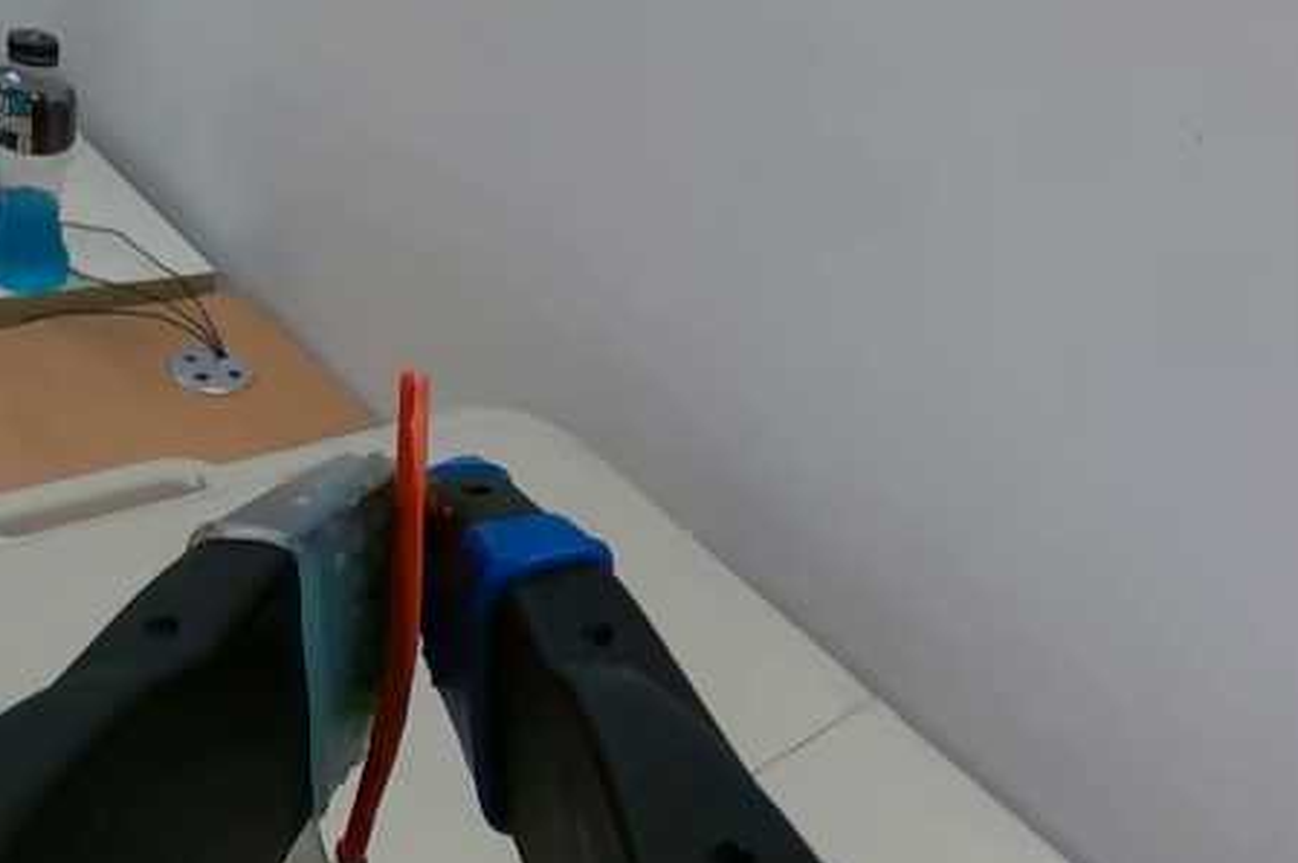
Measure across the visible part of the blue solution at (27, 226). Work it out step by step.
Physical span ~ 8.9 cm
Edges: (27, 189), (27, 291)
Span in pixels = 291 - 189 = 102 px
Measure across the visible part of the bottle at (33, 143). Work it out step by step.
Physical span ~ 22.5 cm
Edges: (33, 30), (33, 291)
Span in pixels = 291 - 30 = 261 px
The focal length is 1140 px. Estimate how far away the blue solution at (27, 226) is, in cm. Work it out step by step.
Distance = focal length * physical span / span in pixels = 1140 * 8.9 / 102 = 99.5 cm
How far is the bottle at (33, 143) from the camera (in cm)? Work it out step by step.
Distance = focal length * physical span / span in pixels = 1140 * 22.5 / 261 = 98.3 cm
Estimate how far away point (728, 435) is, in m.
0.745
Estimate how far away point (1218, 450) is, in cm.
53.4
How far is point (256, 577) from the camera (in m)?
0.095
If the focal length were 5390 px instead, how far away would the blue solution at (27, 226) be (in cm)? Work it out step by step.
Distance = focal length * physical span / span in pixels = 5390 * 8.9 / 102 = 470.3 cm
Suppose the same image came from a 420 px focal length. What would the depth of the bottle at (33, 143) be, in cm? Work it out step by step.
Distance = focal length * physical span / span in pixels = 420 * 22.5 / 261 = 36.2 cm
